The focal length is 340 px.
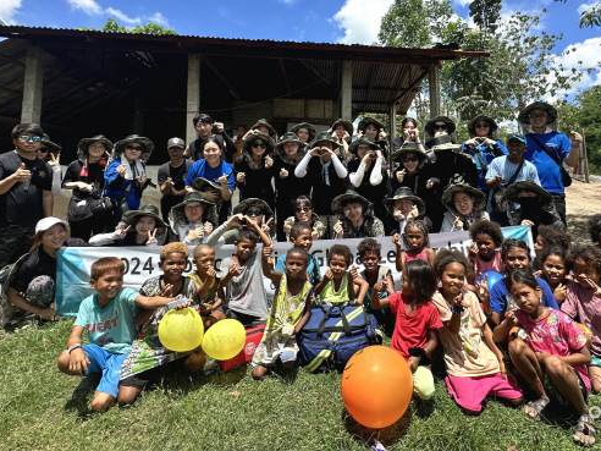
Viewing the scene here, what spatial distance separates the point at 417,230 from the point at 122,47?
28.6 ft

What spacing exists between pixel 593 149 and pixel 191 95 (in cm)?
3948

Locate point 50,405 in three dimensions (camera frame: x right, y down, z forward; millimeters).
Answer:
(-2027, 1479, 3024)

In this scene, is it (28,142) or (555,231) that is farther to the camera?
(28,142)

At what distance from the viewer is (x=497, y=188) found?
4390 millimetres

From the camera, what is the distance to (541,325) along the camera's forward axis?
2451 millimetres

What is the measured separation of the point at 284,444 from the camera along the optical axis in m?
2.35

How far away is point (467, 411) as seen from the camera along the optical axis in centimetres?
243

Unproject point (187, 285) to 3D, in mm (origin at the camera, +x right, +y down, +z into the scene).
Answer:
(-1069, 581, 3415)

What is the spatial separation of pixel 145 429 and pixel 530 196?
4795 millimetres

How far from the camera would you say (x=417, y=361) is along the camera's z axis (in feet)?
8.88

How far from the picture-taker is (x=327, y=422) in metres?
2.49

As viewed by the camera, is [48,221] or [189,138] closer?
[48,221]

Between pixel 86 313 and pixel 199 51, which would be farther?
pixel 199 51

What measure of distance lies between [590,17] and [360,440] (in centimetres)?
915

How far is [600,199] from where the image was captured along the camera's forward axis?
13.7m

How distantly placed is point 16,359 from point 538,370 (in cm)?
487

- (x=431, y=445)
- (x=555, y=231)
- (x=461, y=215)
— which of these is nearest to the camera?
(x=431, y=445)

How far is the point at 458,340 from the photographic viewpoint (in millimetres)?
2750

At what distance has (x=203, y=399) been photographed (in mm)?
2904

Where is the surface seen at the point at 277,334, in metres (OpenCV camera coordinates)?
(-0.19, 1.02, 3.21)

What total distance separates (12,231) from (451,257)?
5.25m

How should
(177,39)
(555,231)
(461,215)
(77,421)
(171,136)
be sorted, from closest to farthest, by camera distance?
(77,421) → (555,231) → (461,215) → (177,39) → (171,136)
